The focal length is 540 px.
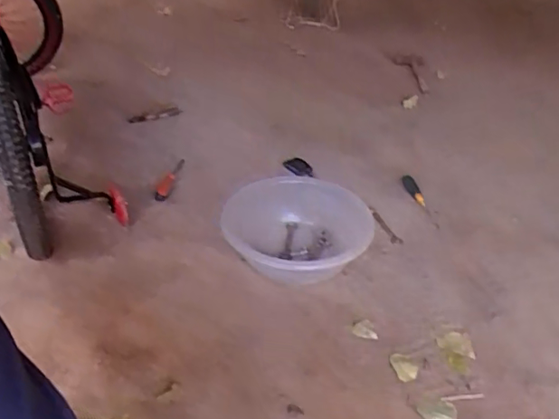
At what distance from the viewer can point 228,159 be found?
5.367 feet

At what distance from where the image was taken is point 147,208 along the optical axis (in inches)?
58.15

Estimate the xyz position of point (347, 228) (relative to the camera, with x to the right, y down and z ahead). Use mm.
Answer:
(169, 47, 1342)

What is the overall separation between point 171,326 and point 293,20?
172.4cm

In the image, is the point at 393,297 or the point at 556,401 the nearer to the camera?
the point at 556,401

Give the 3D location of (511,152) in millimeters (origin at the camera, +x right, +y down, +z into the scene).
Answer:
(646, -159, 1500)

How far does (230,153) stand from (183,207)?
0.844 feet

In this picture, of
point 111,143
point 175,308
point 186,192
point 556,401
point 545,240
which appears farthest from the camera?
point 111,143

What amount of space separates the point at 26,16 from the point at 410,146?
1.311 m

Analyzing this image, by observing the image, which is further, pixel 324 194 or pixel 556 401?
pixel 324 194

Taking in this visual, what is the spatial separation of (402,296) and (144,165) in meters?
0.884

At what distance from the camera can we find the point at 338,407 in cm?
97.4

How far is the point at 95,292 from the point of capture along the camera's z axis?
4.011 feet

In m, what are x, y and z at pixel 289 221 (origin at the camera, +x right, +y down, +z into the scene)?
(0.026, 0.030, 1.360)

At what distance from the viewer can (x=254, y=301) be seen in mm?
1173

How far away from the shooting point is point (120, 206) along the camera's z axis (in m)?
1.314

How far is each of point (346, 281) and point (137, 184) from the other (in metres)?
0.693

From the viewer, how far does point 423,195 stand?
146.8 centimetres

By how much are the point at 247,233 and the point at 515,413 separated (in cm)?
70.3

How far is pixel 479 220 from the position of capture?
138.9 cm

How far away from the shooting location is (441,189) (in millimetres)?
1466

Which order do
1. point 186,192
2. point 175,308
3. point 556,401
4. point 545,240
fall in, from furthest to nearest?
point 186,192
point 545,240
point 175,308
point 556,401

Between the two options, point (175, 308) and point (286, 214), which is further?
point (286, 214)
